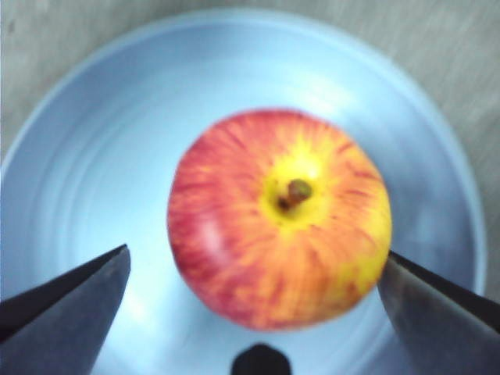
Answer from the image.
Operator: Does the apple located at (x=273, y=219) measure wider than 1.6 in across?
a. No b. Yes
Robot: b
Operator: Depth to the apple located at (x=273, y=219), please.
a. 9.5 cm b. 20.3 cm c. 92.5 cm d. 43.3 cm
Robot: a
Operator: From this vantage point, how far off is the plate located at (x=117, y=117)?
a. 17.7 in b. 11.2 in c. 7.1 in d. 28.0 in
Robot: c
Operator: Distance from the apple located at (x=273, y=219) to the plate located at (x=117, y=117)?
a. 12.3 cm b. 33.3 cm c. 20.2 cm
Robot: a
